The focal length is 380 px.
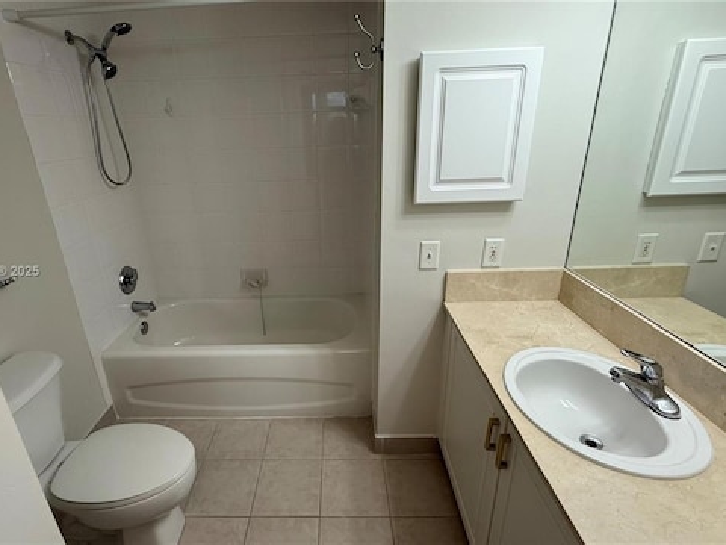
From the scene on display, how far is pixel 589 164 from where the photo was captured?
4.59 ft

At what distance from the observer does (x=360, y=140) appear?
2.25 m

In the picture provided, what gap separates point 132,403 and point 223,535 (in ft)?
3.11

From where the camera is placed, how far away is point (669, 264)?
1.18 meters

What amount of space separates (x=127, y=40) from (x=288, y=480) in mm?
2437

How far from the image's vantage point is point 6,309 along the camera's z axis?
1.33m

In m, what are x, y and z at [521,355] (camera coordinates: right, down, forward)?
(0.47, 0.25, 1.19)

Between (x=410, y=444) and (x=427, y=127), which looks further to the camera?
(x=410, y=444)

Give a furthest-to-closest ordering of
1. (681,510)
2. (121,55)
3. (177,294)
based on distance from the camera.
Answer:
(177,294)
(121,55)
(681,510)

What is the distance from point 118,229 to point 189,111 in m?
0.80

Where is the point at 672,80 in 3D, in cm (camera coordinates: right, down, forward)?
(88, -55, 118)

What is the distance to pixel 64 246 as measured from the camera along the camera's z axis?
1566 mm

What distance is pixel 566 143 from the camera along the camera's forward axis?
54.1 inches

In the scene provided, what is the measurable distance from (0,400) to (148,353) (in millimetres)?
1454

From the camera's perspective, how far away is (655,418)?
0.97 meters

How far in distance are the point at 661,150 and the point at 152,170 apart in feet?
7.96

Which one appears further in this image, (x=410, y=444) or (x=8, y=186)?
(x=410, y=444)

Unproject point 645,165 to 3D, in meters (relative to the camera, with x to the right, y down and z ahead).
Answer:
(0.87, -0.33, 1.27)

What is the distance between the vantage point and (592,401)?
1.16 metres

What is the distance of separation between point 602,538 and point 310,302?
204cm

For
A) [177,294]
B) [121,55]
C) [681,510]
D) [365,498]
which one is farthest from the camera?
[177,294]

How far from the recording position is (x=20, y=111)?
1.34 metres
